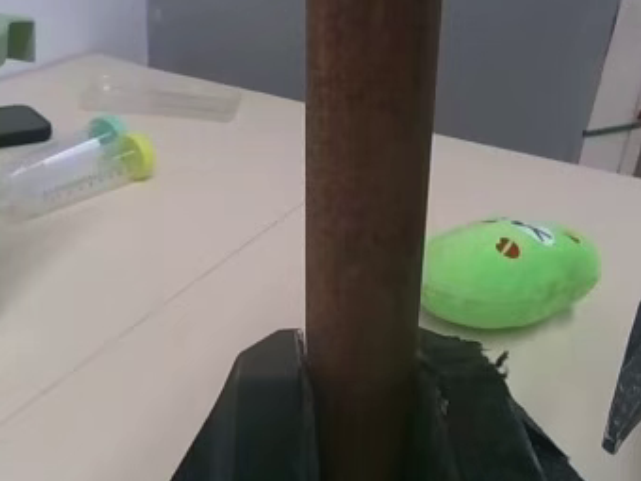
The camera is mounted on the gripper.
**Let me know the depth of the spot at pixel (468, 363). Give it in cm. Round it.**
Around 8 cm.

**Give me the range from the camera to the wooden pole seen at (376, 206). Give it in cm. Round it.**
Somewhere near 7 cm.

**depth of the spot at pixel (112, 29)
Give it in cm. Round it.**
Roughly 86 cm from the viewpoint.

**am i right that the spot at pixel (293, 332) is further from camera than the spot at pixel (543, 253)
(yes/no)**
no

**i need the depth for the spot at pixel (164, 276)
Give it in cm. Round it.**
It's 41 cm away.

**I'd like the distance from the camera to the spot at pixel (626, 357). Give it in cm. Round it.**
It's 18 cm away.

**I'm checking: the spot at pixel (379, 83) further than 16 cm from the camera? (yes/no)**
no

